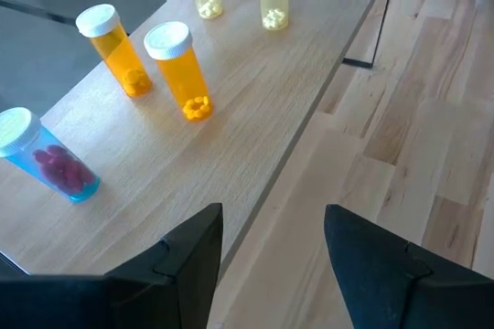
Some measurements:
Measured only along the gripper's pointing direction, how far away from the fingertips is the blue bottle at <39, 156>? 4.7 centimetres.
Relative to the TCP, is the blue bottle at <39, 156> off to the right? No.
